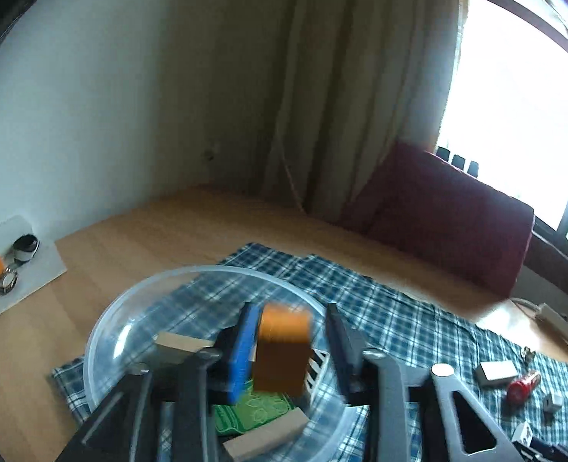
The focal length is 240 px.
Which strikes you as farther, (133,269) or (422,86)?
(422,86)

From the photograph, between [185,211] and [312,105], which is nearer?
[185,211]

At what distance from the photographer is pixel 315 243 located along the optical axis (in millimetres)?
432

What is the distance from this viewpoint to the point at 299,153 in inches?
27.24

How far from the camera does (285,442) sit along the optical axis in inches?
4.61

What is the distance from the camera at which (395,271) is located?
39.1 cm

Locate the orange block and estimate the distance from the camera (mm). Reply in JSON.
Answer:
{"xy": [283, 356], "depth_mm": 96}

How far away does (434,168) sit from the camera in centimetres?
47.6

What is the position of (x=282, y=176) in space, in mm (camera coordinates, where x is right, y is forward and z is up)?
(-6, 717, 169)

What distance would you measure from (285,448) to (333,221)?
2.050 ft

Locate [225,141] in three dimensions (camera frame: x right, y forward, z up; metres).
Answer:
(-0.164, 0.615, 0.252)

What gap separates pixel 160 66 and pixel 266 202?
423 mm

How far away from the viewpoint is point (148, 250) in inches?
12.24

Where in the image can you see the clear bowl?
[108,333]

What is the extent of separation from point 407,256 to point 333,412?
0.395 metres

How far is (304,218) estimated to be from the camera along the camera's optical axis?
53.1cm

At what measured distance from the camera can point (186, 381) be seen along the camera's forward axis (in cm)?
5.8

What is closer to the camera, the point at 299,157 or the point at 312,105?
the point at 312,105

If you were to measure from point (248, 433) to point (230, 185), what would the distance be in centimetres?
66.5
